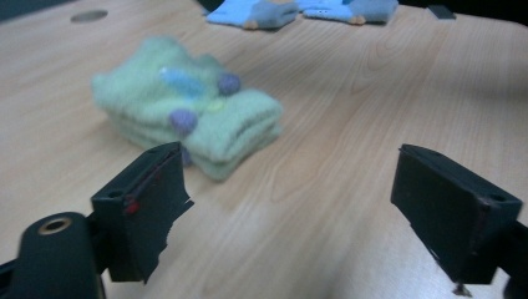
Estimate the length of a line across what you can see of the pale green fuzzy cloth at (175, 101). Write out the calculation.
Physical size ≈ 11.1 cm
Opposite edges: (113, 70), (265, 146)
Size in pixels = √((265 − 113)² + (146 − 70)²) = 170 px
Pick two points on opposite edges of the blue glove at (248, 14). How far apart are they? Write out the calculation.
Physical size ≈ 11.7 cm
Opposite edges: (207, 14), (295, 14)
Size in pixels = 295 − 207 = 88 px
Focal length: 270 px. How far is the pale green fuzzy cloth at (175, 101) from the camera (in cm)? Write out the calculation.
Distance from the camera = focal length × physical size / size in pixels = 270 × 11.1 / 170 = 17.6 cm
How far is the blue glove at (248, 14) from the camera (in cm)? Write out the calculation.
Distance from the camera = focal length × physical size / size in pixels = 270 × 11.7 / 88 = 35.9 cm
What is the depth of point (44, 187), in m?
0.169
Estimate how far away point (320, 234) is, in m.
0.142
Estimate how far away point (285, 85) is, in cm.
24.2
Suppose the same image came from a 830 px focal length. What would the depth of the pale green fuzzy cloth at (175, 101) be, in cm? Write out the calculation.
Distance from the camera = focal length × physical size / size in pixels = 830 × 11.1 / 170 = 54.2 cm
